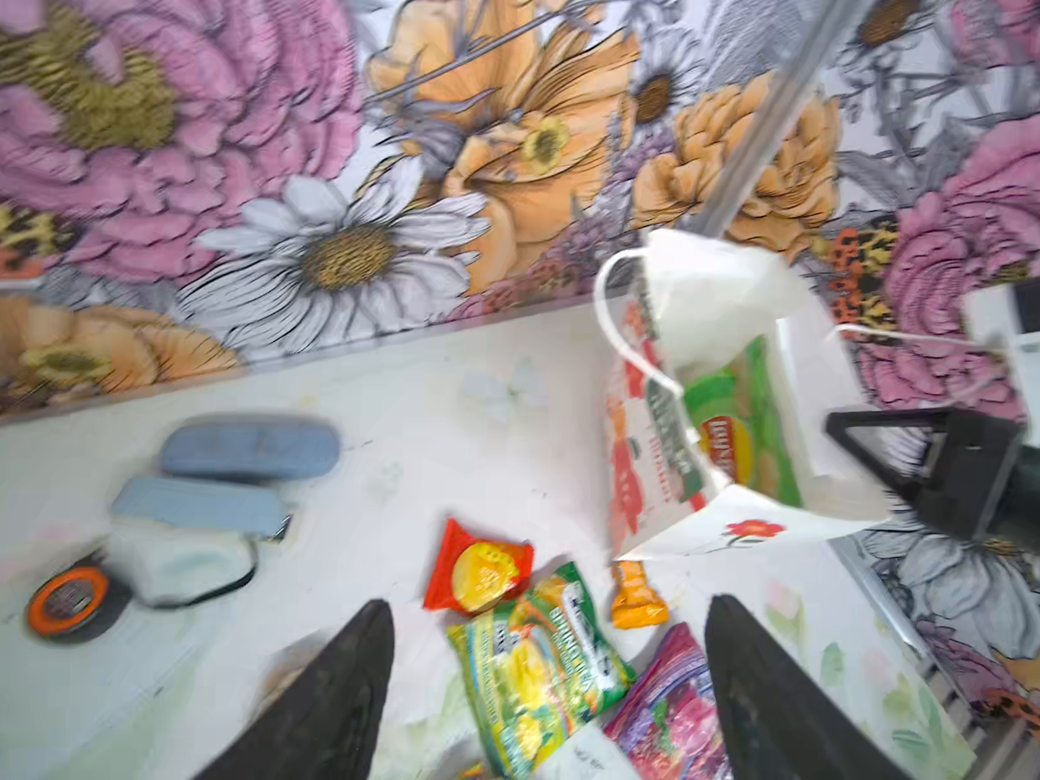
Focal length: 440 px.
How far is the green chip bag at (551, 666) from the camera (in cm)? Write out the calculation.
Real size ~ 13.6 cm
Edges: (473, 710), (604, 638)
Size in the image = sqrt((604 - 473)**2 + (710 - 638)**2) = 149 px
Depth = focal length * real size / size in the image = 440 * 13.6 / 149 = 40.2 cm
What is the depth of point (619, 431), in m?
0.431
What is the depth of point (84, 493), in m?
0.424
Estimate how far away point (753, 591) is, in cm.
53.9
